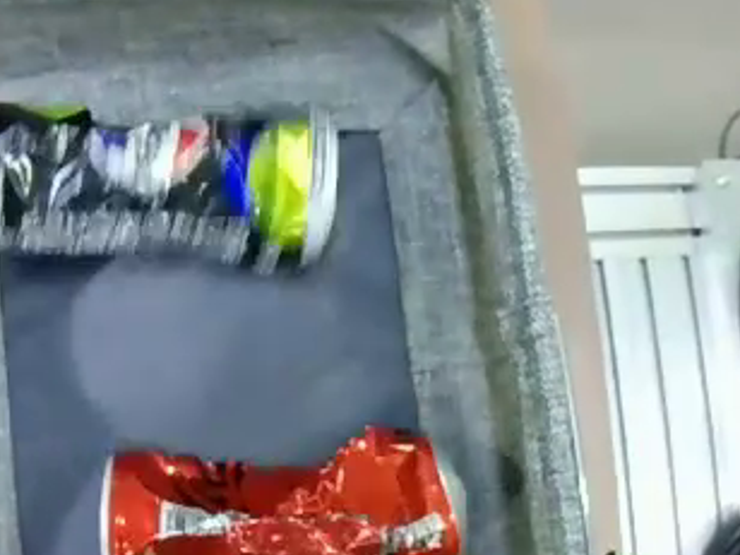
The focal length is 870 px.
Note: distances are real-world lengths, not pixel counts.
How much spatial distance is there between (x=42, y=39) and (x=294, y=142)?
10.8cm

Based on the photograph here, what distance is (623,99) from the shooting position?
1.382 m

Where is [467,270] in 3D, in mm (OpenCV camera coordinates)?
(39, -3, 343)

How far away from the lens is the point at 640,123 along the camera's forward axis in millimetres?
1375

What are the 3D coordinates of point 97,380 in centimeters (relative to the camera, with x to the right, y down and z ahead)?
(-10.5, 3.9, 32.2)

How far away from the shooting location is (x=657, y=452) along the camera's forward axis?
49.8cm

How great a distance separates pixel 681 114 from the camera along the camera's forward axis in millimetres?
1391

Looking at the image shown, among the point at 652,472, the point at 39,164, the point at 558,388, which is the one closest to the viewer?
the point at 558,388

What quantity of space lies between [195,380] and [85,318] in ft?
0.166

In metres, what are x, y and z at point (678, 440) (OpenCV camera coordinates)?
(0.189, 0.096, 0.500)

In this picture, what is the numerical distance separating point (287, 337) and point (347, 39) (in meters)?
0.122

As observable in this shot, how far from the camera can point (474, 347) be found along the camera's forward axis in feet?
1.110

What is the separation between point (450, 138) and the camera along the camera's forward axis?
35.1 cm

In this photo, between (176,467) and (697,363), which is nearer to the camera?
(176,467)

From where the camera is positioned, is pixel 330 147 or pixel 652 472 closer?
pixel 330 147

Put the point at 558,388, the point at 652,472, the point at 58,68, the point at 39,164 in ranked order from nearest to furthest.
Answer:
the point at 558,388 < the point at 39,164 < the point at 58,68 < the point at 652,472

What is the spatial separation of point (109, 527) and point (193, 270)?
10.9cm

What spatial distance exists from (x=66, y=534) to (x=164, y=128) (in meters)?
0.157

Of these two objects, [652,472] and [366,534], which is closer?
[366,534]

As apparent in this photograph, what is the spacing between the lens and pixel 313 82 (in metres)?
0.349

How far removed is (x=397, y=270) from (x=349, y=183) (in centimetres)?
4.1

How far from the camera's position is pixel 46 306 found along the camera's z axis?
0.325 metres

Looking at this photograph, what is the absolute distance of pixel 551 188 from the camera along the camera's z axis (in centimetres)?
36.8
